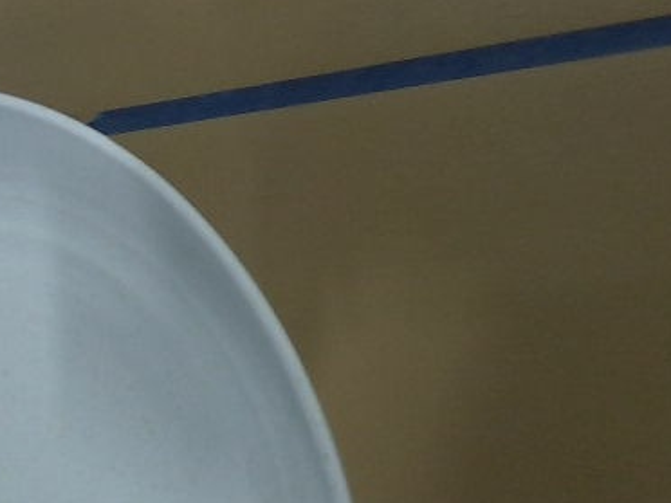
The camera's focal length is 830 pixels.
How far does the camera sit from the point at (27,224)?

Approximately 18.3 cm.

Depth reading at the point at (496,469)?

Approximately 28.7 cm.

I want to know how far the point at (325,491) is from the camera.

Approximately 16.3 cm.

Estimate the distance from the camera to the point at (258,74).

Approximately 30.4 cm.

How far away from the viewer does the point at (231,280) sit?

Approximately 17.2 cm.

